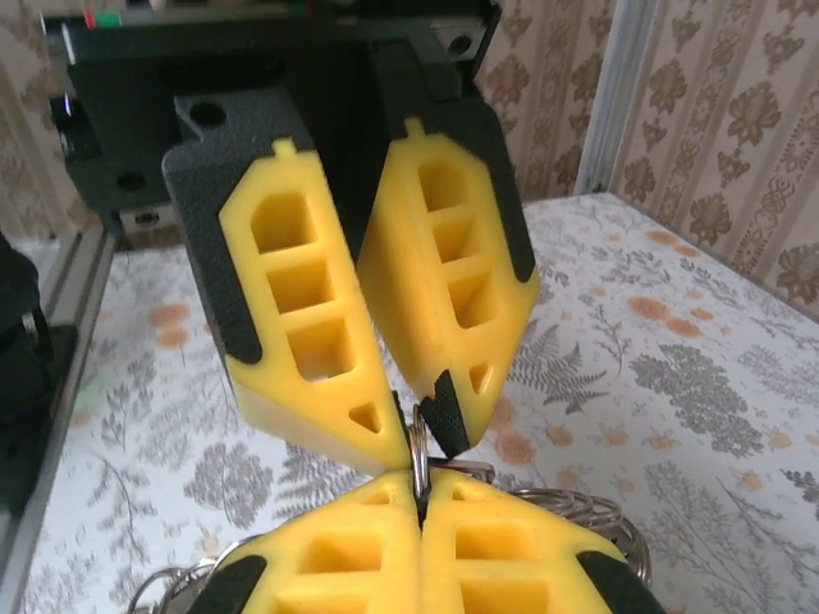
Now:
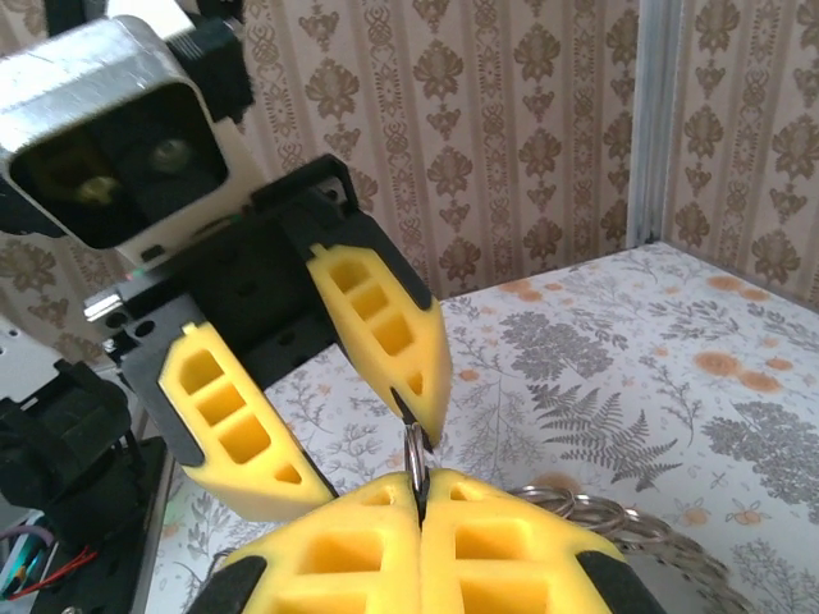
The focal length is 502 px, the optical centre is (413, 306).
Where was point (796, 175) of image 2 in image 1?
[745, 141]
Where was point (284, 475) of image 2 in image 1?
moved
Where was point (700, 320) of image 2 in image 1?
[637, 268]
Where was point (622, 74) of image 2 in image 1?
[601, 12]
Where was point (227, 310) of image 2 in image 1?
moved
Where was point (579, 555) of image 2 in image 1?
on the gripper
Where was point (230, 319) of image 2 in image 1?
moved
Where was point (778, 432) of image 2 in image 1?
[694, 373]
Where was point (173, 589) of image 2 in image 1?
[83, 478]
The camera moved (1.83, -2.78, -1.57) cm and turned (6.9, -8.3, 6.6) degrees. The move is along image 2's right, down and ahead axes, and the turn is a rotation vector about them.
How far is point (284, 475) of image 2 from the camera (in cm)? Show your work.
Same point in image 1: it moved, so can't triangulate
Depth ≈ 12.7 cm
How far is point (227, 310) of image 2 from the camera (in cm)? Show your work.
Same point in image 1: it moved, so can't triangulate
Depth ≈ 16.6 cm
